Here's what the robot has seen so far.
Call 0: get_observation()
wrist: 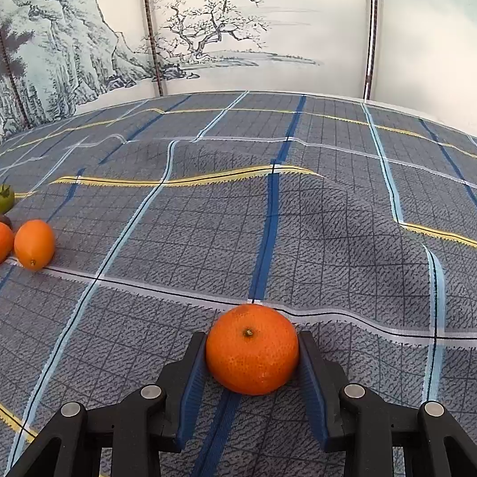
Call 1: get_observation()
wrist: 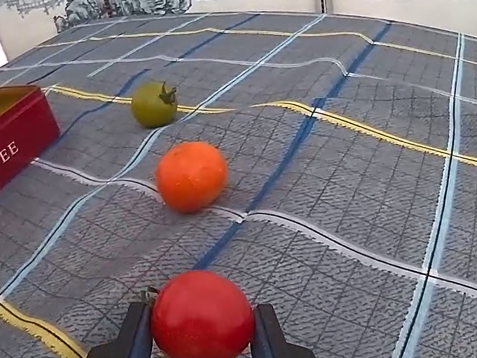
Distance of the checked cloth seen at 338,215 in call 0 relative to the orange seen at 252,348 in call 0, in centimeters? 10.2 cm
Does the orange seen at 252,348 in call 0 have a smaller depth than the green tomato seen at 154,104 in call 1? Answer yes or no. yes
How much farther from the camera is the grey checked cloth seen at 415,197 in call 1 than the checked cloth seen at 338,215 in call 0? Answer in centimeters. 3.3 cm
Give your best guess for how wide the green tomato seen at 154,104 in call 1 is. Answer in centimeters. 3.9 cm
